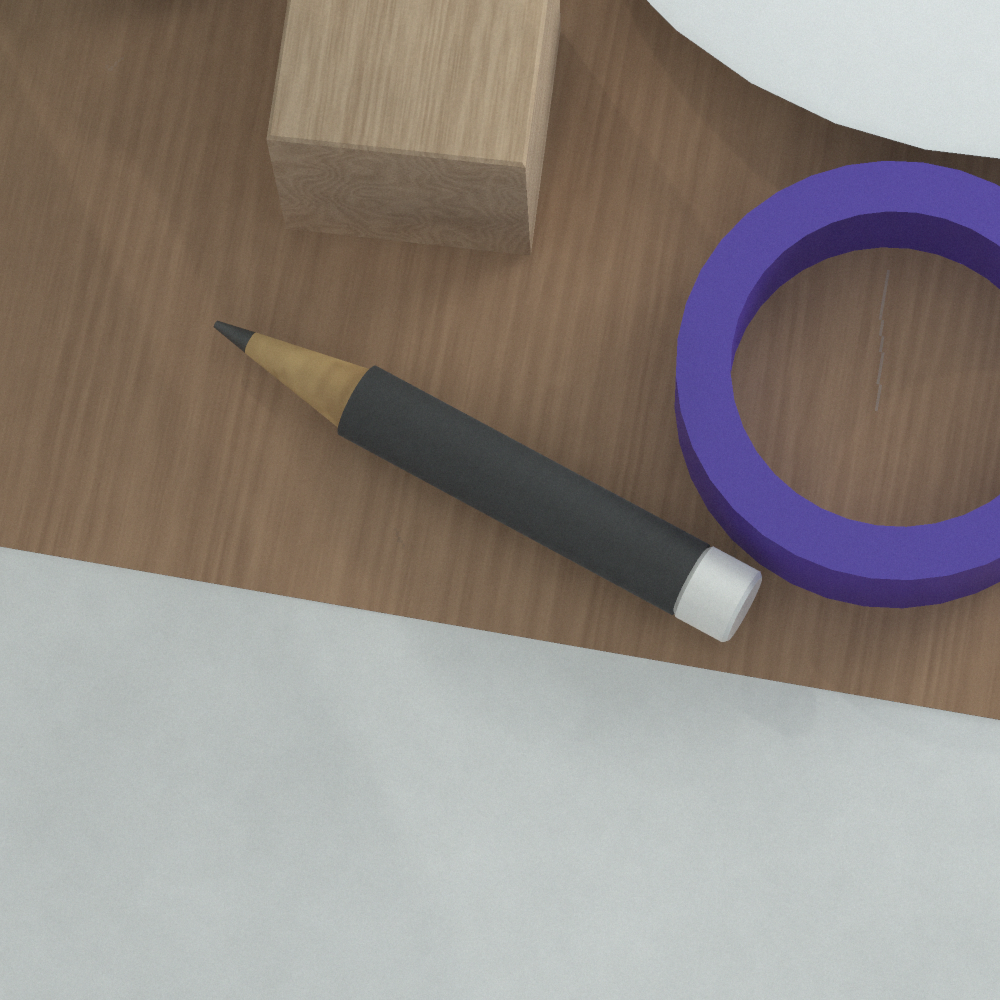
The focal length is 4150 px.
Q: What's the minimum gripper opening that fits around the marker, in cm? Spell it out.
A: two centimetres
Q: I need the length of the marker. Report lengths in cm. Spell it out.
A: fourteen centimetres
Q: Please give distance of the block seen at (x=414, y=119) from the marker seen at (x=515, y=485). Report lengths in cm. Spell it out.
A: nine centimetres
